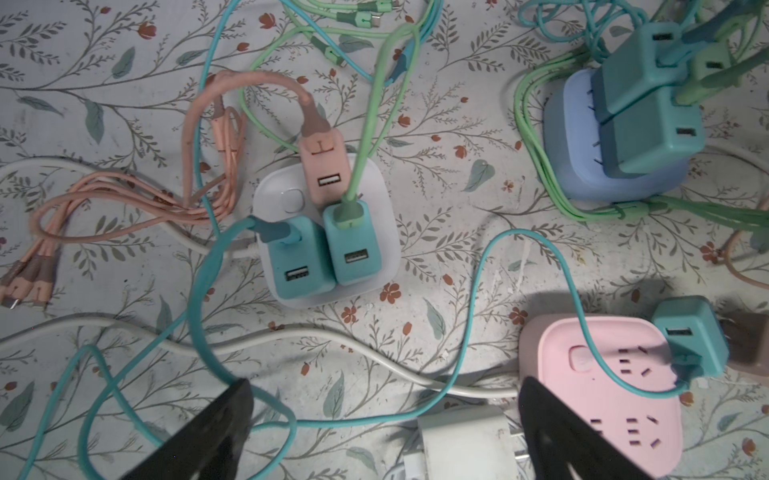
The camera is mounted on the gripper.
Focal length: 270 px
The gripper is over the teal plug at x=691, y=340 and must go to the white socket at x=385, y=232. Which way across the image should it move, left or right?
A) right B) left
B
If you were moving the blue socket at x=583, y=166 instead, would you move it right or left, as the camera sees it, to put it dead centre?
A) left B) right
A
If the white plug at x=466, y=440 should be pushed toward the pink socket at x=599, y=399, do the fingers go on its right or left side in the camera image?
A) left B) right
A
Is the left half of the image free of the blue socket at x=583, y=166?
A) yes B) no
A
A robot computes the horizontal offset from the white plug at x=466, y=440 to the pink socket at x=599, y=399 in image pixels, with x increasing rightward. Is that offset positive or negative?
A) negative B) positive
B
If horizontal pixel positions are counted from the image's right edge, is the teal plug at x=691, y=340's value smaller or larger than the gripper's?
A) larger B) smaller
B
